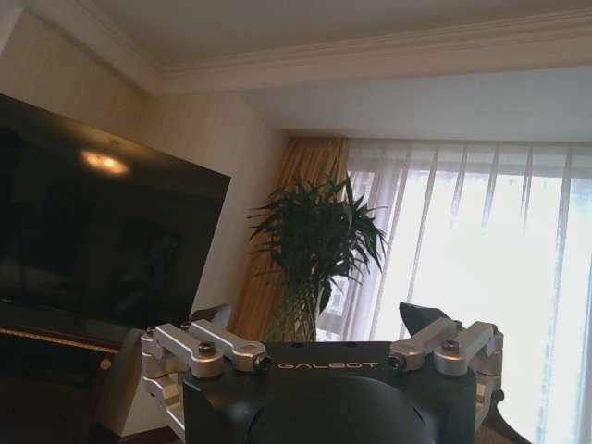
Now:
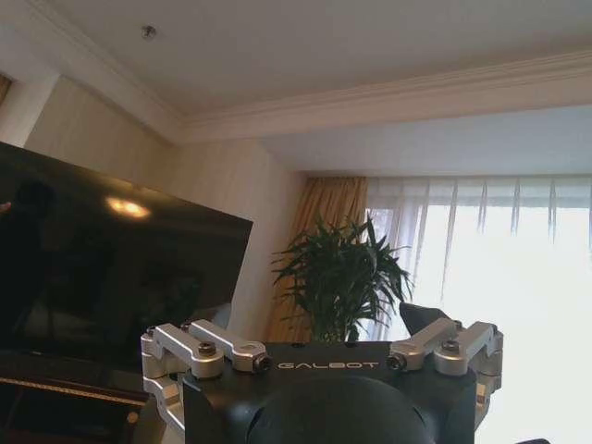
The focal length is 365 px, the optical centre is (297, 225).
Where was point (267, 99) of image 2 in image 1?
[250, 50]
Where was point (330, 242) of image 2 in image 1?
[308, 200]
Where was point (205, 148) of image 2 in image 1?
[184, 100]
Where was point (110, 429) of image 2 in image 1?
[84, 375]
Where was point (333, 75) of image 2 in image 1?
[318, 26]
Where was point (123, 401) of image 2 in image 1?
[96, 349]
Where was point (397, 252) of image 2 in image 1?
[374, 212]
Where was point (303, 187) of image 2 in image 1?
[285, 146]
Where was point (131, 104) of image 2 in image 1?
[105, 48]
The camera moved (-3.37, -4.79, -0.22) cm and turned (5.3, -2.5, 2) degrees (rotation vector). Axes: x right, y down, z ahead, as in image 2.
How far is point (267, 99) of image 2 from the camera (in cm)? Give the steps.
Match in image 1: (250, 50)
Lens distortion: small
With the camera's turn undone = (250, 50) rotated by (-5.3, 2.5, -2) degrees = (262, 92)
Disparity in y = 92 - 99 = -7 px, too small to triangulate
Estimated depth ≈ 237.5 cm
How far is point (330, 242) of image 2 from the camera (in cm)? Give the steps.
Match in image 1: (308, 200)
Lens distortion: small
With the camera's turn undone = (308, 200) rotated by (-5.3, 2.5, -2) degrees = (324, 233)
Disparity in y = 233 - 242 = -9 px, too small to triangulate
Estimated depth ≈ 184.9 cm
